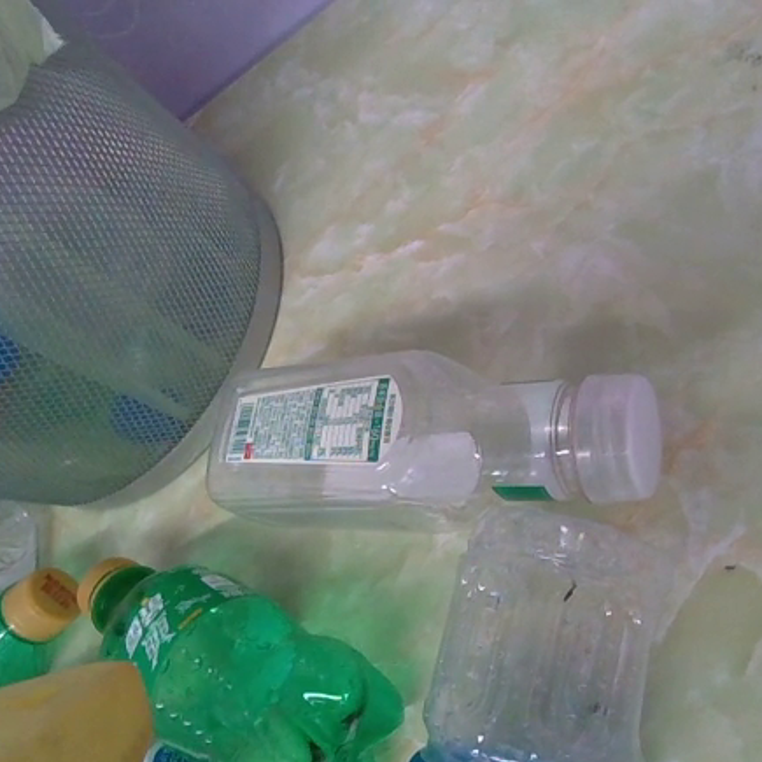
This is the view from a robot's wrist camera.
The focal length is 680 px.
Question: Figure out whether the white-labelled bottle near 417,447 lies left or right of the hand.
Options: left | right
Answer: left

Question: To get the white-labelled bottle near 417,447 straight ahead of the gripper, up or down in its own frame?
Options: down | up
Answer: down

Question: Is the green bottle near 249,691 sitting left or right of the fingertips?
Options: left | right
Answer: left

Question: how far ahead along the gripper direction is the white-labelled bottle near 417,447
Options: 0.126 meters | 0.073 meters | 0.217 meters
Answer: 0.126 meters

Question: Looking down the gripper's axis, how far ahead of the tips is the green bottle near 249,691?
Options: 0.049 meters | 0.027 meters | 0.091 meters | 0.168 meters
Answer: 0.091 meters

